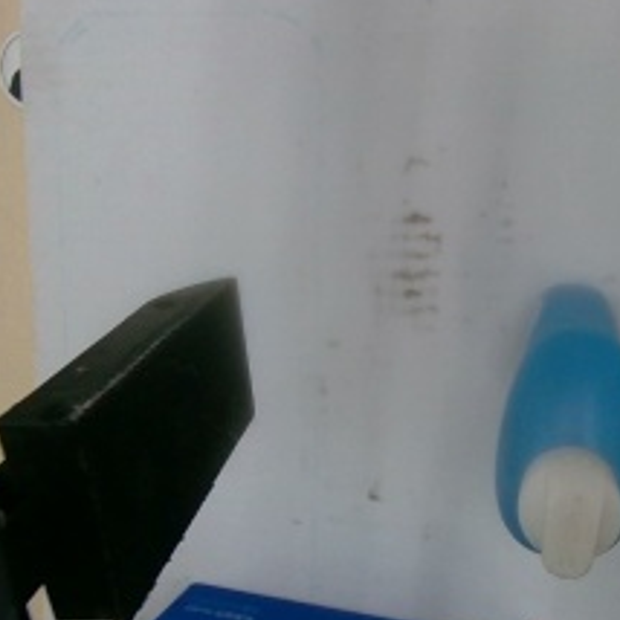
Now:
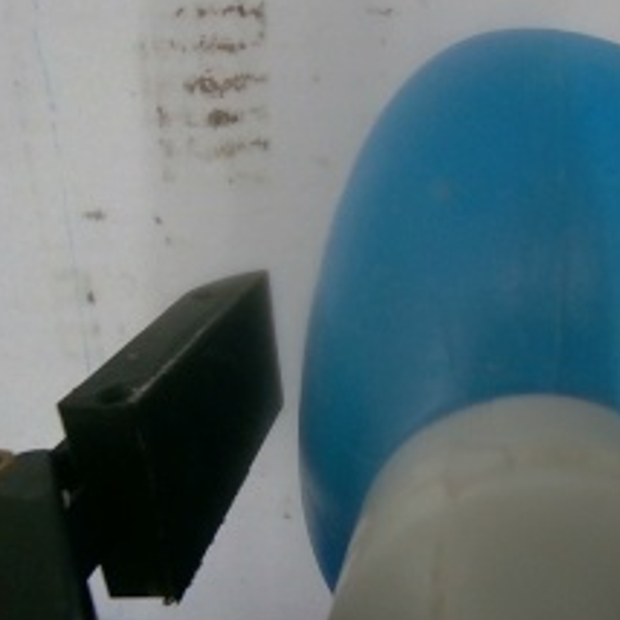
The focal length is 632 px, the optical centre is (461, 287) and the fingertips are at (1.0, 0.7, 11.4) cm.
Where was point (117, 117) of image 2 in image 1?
[352, 291]
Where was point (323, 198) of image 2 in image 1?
[465, 340]
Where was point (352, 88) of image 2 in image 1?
[486, 280]
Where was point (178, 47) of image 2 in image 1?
[390, 255]
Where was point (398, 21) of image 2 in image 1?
[514, 246]
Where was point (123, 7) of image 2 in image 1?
[363, 233]
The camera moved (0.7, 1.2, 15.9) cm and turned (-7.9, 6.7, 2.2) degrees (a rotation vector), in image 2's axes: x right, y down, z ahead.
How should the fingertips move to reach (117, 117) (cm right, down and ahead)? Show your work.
Match in image 1: (352, 291)
Lens distortion: small
Corrected for the turn = (352, 291) rotated by (7.9, -6.7, -2.2) degrees = (271, 208)
Parallax in x = 271 - 117 = 154 px
Pixels from centre = 271 - 461 = -190 px
Depth = (focal length * move right - pixels from centre * move ahead) / parallax = (632 * 0.7 - (-190) * 15.9) / 154 = (442.4 - (-3021)) / 154 = 3463.4 / 154 = 22.5 cm
Right of the camera ≈ -12.4 cm
Down from the camera ≈ -6.1 cm
From the fingertips = (right, down, depth) - fingertips = (-12.4, -6.1, 22.5) - (1.0, 0.7, 11.4) = (-13.4, -6.8, 11.1) cm
Between the fingers? no
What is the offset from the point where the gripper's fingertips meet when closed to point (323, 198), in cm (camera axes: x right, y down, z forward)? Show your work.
Match in image 1: (465, 340)
Lens distortion: small
Corrected for the turn = (465, 340) rotated by (7.9, -6.7, -2.2) degrees = (391, 254)
Parallax in x = 391 - 323 = 68 px
Pixels from centre = 391 - 461 = -70 px
Depth = (focal length * move right - pixels from centre * move ahead) / parallax = (632 * 0.7 - (-70) * 15.9) / 68 = (442.4 - (-1113)) / 68 = 1555.4 / 68 = 22.9 cm
Right of the camera = (x - centre x) * depth / focal length = (323 - 461) * 22.9 / 632 = -5.0 cm
Down from the camera = (y - centre y) * depth / focal length = (198 - 287) * 22.9 / 632 = -3.2 cm
From the fingertips = (right, down, depth) - fingertips = (-5.0, -3.2, 22.9) - (1.0, 0.7, 11.4) = (-6.0, -3.9, 11.5) cm
Between the fingers? no
